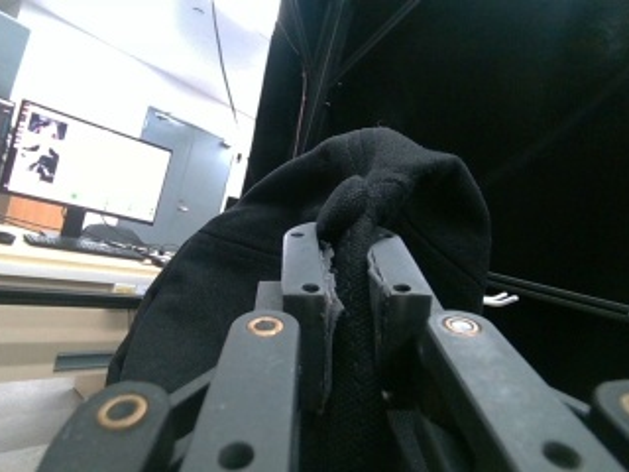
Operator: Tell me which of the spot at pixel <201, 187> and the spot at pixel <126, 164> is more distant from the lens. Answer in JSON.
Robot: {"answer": "spot at pixel <201, 187>"}
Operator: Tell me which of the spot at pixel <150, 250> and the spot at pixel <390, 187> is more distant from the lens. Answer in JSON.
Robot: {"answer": "spot at pixel <150, 250>"}
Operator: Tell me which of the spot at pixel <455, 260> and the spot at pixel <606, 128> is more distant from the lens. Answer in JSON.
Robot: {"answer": "spot at pixel <606, 128>"}
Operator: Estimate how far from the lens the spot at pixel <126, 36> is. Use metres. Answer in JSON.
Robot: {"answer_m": 4.39}
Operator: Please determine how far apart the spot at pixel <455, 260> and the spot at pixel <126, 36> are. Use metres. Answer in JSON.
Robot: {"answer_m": 5.14}
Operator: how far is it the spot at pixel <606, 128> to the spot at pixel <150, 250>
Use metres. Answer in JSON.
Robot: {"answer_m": 1.77}
